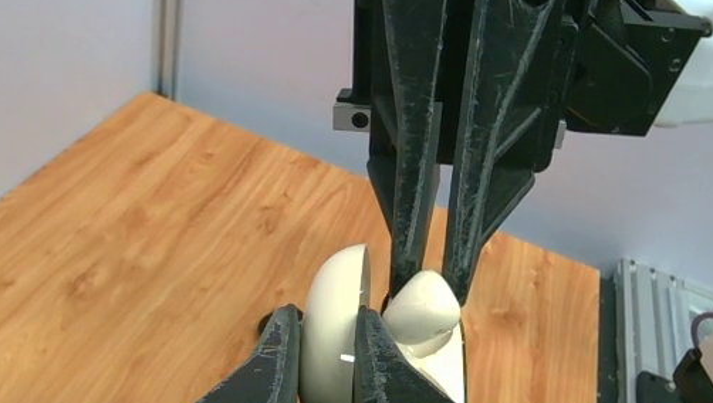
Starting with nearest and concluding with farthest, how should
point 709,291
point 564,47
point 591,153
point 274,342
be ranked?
point 274,342 < point 564,47 < point 591,153 < point 709,291

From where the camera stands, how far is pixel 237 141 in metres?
0.878

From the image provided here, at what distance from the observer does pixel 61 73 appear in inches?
28.19

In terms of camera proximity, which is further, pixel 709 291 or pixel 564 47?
pixel 709 291

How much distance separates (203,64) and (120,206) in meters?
0.295

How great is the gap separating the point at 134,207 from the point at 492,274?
45.3 cm

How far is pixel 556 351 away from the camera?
71.6 centimetres

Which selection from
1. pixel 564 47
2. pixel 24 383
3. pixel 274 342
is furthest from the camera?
pixel 24 383

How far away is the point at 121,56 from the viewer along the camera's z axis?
0.828 meters

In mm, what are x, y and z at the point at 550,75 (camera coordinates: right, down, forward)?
(58, -37, 188)

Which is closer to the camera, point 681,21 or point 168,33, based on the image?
point 681,21

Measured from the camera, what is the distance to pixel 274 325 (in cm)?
12.8

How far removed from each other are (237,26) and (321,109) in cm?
16.4

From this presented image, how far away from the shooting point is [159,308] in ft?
2.039

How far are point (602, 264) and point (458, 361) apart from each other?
832 millimetres

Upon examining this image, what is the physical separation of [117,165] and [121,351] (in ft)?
0.942

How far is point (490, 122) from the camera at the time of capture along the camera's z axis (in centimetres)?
15.2

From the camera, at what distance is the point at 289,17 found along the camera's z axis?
843mm

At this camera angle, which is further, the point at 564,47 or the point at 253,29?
the point at 253,29

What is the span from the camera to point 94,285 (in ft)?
2.042

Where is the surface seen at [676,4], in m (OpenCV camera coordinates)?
(0.149, -0.091, 0.297)

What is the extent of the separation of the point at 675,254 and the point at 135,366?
28.54 inches

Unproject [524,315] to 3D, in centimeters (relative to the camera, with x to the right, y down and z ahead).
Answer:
(20.5, 14.0, 74.8)
